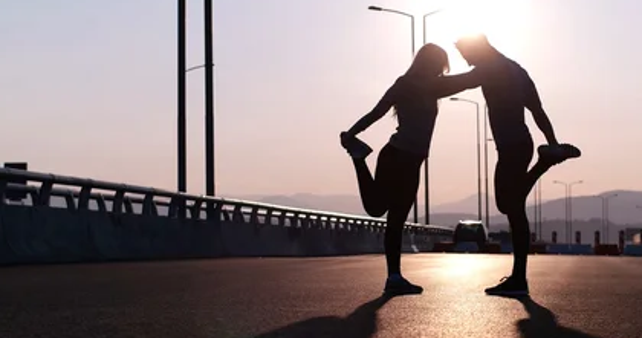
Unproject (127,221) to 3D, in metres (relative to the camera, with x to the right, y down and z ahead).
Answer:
(-2.90, 0.78, 20.18)

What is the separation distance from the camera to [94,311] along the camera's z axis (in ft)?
26.0

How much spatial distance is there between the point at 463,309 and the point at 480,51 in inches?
81.0

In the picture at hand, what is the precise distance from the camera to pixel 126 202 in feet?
66.9

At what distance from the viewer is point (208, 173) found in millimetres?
33002

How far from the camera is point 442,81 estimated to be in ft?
31.1

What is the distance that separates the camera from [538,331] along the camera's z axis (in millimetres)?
6709

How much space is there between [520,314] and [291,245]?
22.8 m

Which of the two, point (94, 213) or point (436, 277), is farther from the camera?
point (94, 213)

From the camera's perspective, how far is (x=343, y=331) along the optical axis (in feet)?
21.9

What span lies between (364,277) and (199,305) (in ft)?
15.7

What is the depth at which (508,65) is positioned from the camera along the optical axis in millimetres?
9397

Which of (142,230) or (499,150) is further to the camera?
(142,230)

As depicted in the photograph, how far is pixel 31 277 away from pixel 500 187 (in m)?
4.81

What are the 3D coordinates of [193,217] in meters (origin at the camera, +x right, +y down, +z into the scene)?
(-2.28, 0.87, 23.97)

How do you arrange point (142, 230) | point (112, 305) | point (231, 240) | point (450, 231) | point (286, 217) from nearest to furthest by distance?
point (112, 305) → point (142, 230) → point (231, 240) → point (286, 217) → point (450, 231)

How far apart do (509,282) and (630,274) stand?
6.00 meters

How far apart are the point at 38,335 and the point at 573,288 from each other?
6093 mm

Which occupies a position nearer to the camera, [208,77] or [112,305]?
[112,305]

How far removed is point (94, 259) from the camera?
18337mm

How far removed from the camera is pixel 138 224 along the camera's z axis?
814 inches

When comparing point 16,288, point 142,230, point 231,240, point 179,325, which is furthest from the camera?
point 231,240

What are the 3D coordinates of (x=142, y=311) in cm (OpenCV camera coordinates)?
(-105, 84, 794)
